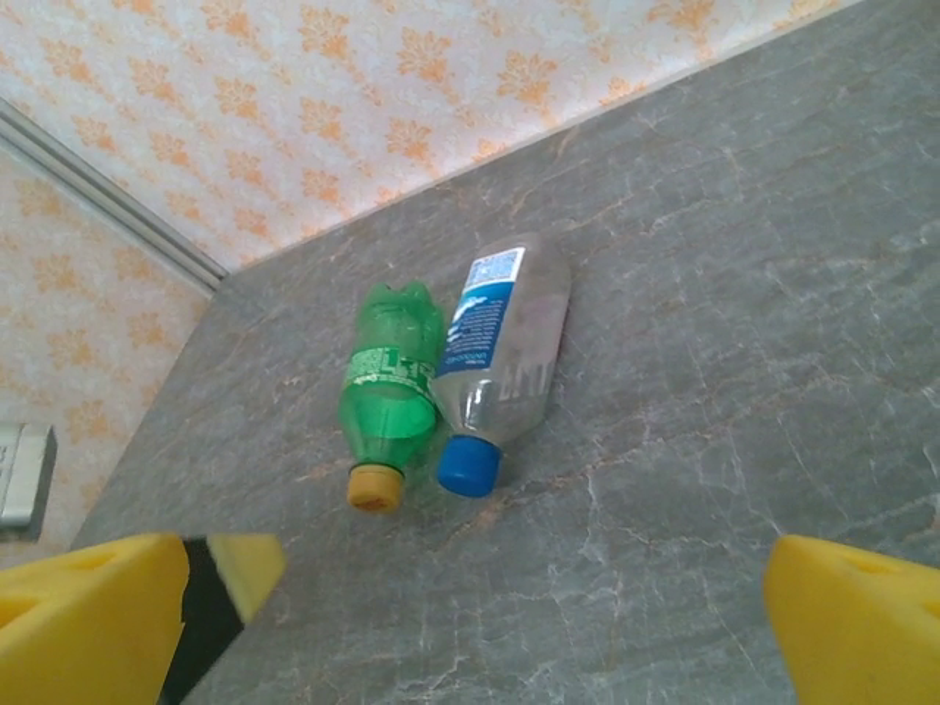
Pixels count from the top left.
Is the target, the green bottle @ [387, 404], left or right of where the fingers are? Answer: left
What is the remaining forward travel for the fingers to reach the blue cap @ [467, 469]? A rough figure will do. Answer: around 16cm
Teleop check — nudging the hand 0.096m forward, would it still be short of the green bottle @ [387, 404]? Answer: yes
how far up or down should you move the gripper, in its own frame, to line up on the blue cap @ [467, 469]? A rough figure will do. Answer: down by 11cm
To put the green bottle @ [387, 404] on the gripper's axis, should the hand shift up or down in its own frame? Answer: down
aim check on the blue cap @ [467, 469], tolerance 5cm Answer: no
